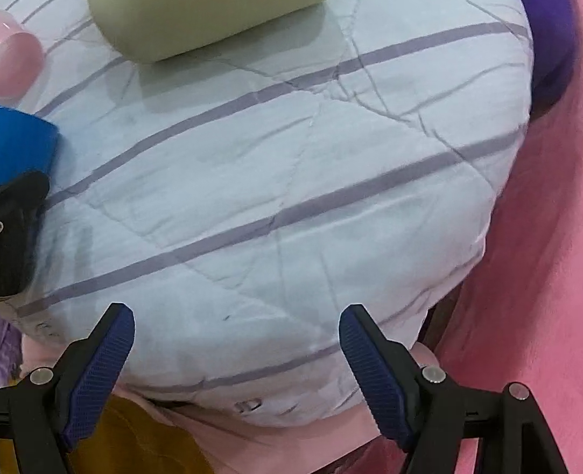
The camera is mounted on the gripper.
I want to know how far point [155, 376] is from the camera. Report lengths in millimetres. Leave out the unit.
152
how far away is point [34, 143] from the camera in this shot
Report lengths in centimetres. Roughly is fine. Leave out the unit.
14
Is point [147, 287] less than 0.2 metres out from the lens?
Yes.
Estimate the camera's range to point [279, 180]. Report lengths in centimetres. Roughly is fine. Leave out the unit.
14
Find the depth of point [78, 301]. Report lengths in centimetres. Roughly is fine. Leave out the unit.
15
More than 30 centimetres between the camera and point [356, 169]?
No.
